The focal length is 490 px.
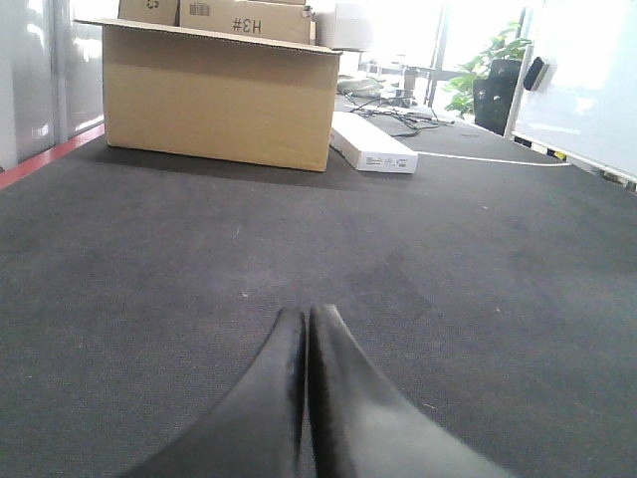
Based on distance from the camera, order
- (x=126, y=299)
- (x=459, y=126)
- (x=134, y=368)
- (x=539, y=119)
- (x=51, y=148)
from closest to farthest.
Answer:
(x=134, y=368), (x=126, y=299), (x=51, y=148), (x=539, y=119), (x=459, y=126)

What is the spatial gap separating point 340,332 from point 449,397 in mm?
331

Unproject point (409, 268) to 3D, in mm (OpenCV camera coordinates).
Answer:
(126, 64, 618)

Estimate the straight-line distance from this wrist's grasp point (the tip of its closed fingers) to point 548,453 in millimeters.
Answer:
314

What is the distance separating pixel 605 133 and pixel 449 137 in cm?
47.5

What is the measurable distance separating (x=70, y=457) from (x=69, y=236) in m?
0.34

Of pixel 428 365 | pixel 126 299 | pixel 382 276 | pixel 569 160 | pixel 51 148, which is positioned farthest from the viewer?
pixel 569 160

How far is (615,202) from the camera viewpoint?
3.528 ft

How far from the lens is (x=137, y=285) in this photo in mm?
500

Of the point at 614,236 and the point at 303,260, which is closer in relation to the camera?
the point at 303,260

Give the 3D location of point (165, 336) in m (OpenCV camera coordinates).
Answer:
(-0.123, 0.102, 0.423)

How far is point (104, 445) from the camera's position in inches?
12.21

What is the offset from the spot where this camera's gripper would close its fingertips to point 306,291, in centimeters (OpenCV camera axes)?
(-0.3, 4.9, 40.8)

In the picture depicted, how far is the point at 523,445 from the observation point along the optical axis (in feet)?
1.16

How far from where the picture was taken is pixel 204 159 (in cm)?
100.9

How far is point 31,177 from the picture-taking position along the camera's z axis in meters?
0.77

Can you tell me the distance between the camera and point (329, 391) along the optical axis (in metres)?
0.08

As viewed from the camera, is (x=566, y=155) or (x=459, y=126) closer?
(x=566, y=155)

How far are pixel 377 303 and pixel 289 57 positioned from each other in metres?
0.58

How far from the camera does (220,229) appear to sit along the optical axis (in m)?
0.67

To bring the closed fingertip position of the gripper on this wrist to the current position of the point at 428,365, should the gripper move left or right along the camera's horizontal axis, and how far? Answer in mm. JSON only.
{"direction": "right", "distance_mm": 103}

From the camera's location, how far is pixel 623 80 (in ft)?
4.31

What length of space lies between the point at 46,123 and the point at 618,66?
55.94 inches

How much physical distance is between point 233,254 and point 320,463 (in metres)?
0.51

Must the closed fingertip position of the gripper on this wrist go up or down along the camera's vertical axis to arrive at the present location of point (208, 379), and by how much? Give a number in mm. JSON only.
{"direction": "down", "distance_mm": 94}

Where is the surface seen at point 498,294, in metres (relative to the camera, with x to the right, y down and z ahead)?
(0.221, 0.090, 0.578)

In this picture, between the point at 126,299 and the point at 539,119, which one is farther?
the point at 539,119
